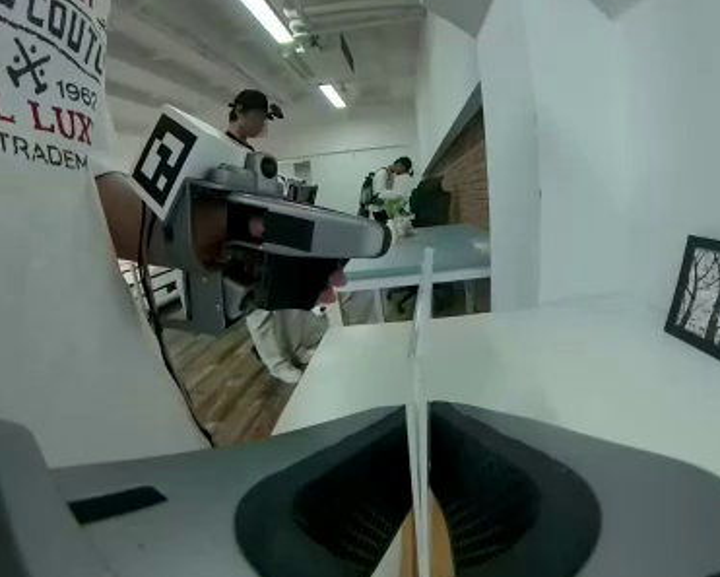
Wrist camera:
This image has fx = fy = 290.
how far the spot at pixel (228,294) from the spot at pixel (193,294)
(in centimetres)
2.9 centimetres
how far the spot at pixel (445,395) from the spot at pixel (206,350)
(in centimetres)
266.0 centimetres
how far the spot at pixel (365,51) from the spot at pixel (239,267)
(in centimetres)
420.4 centimetres
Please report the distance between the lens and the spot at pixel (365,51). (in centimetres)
315.8 centimetres
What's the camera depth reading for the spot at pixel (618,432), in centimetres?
19.8 centimetres
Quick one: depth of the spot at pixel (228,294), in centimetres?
21.4 centimetres
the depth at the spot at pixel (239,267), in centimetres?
23.1 centimetres
